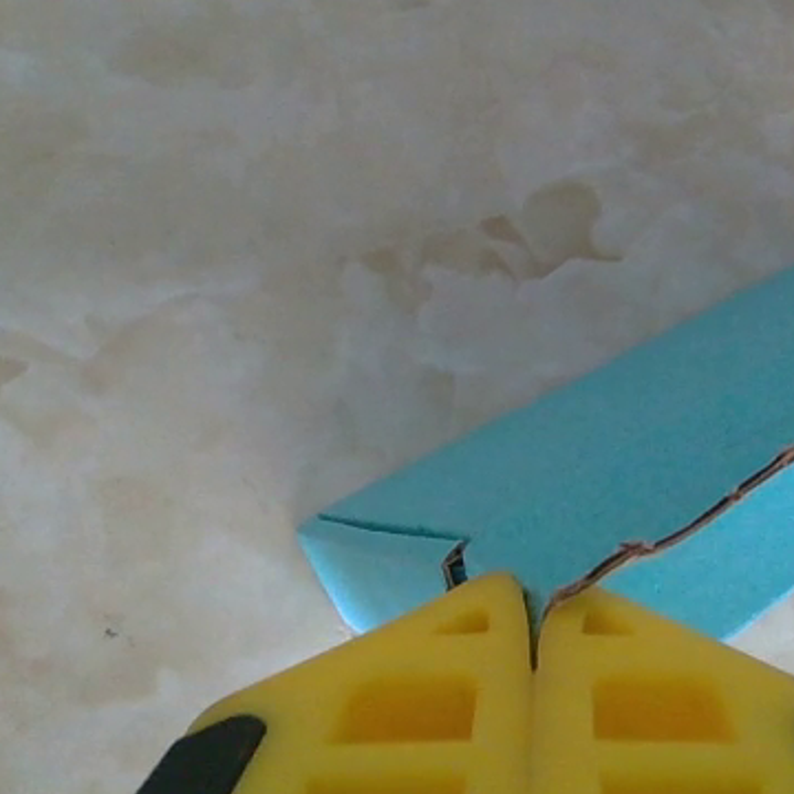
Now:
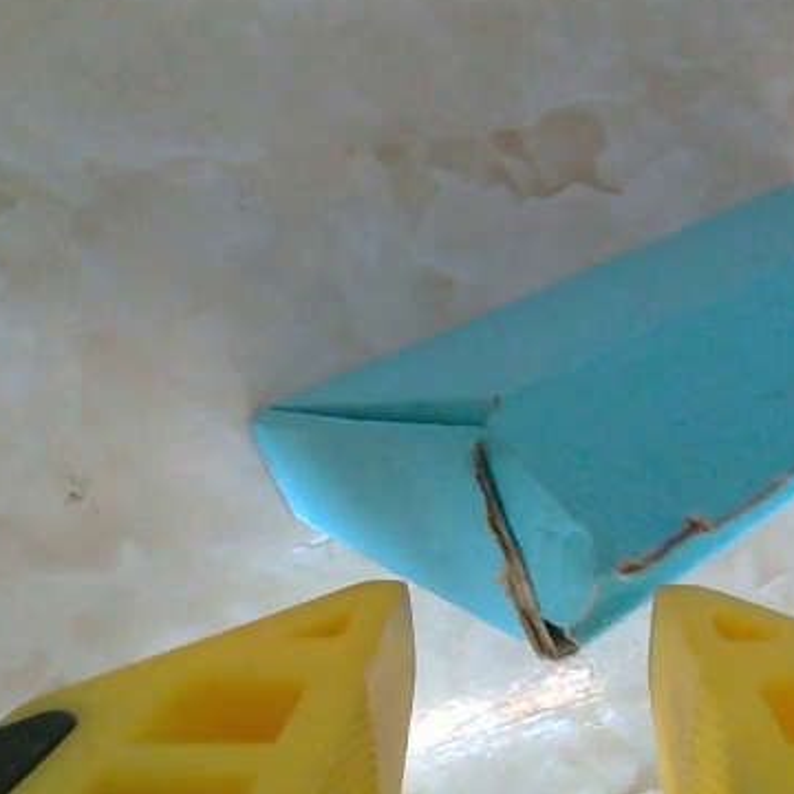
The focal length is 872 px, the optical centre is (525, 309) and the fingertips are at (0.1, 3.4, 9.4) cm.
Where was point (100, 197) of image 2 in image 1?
[103, 348]
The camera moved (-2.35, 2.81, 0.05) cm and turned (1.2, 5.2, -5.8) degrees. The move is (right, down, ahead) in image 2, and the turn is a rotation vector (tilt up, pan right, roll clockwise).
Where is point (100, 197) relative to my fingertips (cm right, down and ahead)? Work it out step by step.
Match in image 1: (103, 348)
Lens distortion: small
Corrected for the turn = (103, 348) rotated by (-1.2, -5.2, 5.8) degrees = (-3, 320)
Disparity in y = 320 - 197 = 123 px
Pixels from centre = 320 - 309 = 11 px
Depth = (focal length * move down - pixels from centre * move ahead) / disparity = (872 * 2.81 - 11 * 0.05) / 123 = (2450.32 - 0.55) / 123 = 2449.77 / 123 = 19.9 cm
Right of the camera = (x - centre x) * depth / focal length = (100 - 525) * 19.9 / 872 = -9.7 cm
Down from the camera = (y - centre y) * depth / focal length = (197 - 309) * 19.9 / 872 = -2.6 cm
Offset = (right, down, depth) - fingertips = (-9.7, -2.6, 19.9) - (0.1, 3.4, 9.4) = (-9.8, -6.0, 10.5) cm
Would closing now pinch that exact spot? no
